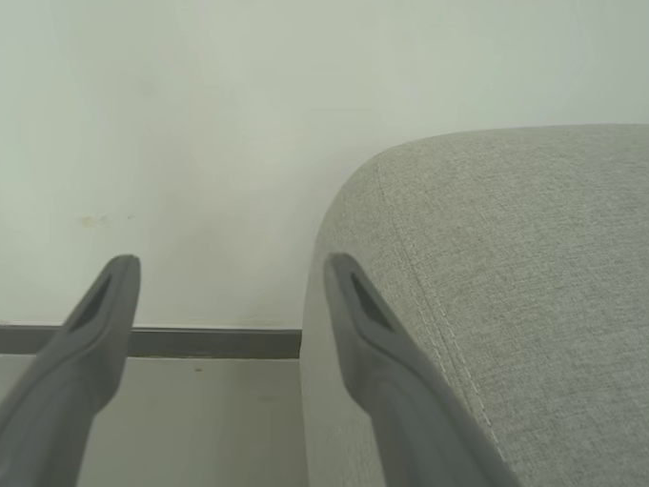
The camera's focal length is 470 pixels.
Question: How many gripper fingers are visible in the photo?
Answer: There are two gripper fingers visible.

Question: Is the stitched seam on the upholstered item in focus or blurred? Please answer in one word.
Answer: Focused

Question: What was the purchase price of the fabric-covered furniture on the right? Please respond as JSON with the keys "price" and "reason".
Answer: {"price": null, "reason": "The purchase price cannot be determined from the photo."}

Question: how far is point (416,453) from point (227,408) in real life
Report lengths in inches. Format: JSON
Answer: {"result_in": 20.2}

Question: Could you work out the distance between point (70,413) and the pale wall @ (212,67)? Report lengths in inches. Format: JSON
Answer: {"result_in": 14.7}

Question: When you look at this photo, can you tell me which of the two, point (357,461) or the pale wall @ (212,67), is positioned farther away from the camera that took it? Format: JSON
Answer: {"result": "pale wall @ (212,67)"}

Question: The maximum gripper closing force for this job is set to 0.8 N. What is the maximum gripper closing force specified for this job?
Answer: 0.8 N

